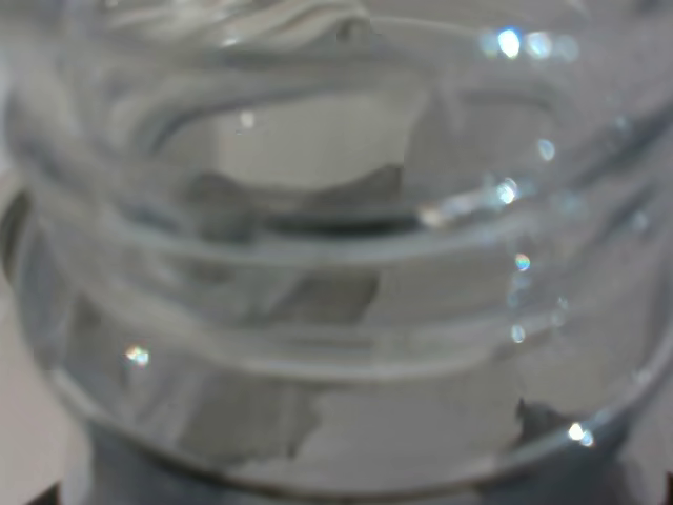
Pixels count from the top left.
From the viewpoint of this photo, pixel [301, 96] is 29.7 centimeters away.
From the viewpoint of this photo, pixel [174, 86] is 28.2 centimeters away.
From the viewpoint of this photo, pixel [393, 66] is 30.8 centimeters away.
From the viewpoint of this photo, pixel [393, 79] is 30.6 centimeters away.
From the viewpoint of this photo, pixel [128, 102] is 27.2 centimeters away.
